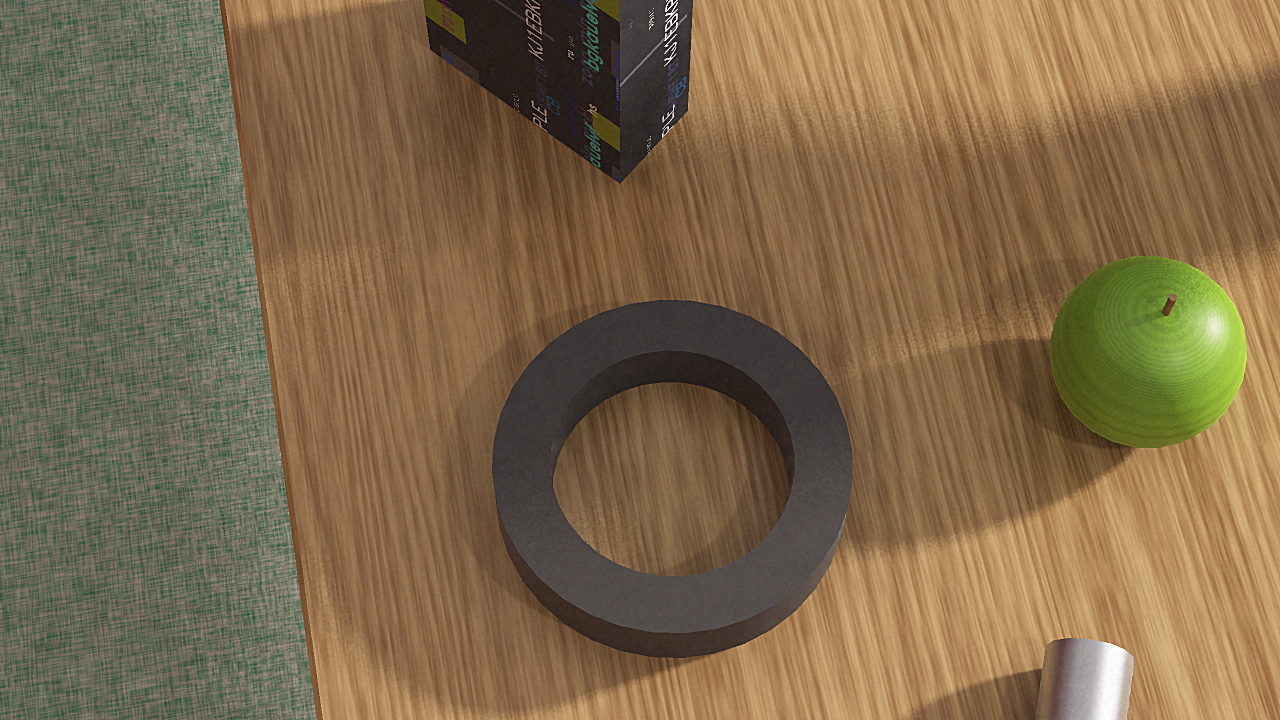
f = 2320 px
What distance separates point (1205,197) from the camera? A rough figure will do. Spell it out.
Seven hundred eighty-eight millimetres
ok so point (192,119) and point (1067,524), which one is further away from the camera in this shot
Point (192,119)
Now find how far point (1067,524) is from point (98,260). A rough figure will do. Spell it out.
Nine hundred seventy-five millimetres
